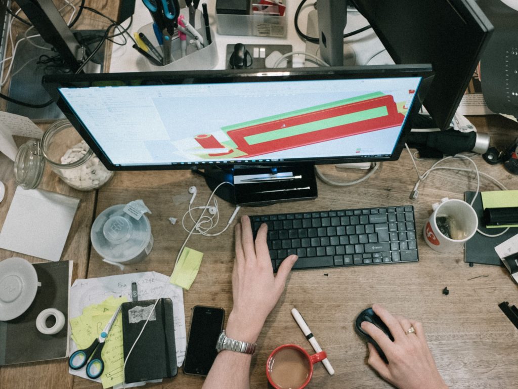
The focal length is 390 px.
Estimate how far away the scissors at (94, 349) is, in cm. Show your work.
Edges: (118, 305), (97, 378)
Physical size across the view ≈ 15.7 cm
Size in the image = √((118 − 97)² + (378 − 305)²) = 76 px
Depth = focal length × physical size ÷ size in the image = 390 × 15.7 ÷ 76 = 80.6 cm
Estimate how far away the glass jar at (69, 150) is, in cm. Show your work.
Edges: (15, 171), (113, 172)
Physical size across the view ≈ 23.2 cm
Size in the image = √((113 − 15)² + (172 − 171)²) = 98 px
Depth = focal length × physical size ÷ size in the image = 390 × 23.2 ÷ 98 = 92.3 cm
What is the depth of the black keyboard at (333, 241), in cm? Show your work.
Edges: (253, 235), (415, 225)
Physical size across the view ≈ 37.3 cm
Size in the image = √((415 − 253)² + (235 − 225)²) = 162 px
Depth = focal length × physical size ÷ size in the image = 390 × 37.3 ÷ 162 = 89.8 cm
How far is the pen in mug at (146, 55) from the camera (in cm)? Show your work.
Edges: (132, 45), (162, 65)
Physical size across the view ≈ 8.9 cm
Size in the image = √((162 − 132)² + (65 − 45)²) = 36 px
Depth = focal length × physical size ÷ size in the image = 390 × 8.9 ÷ 36 = 96.4 cm
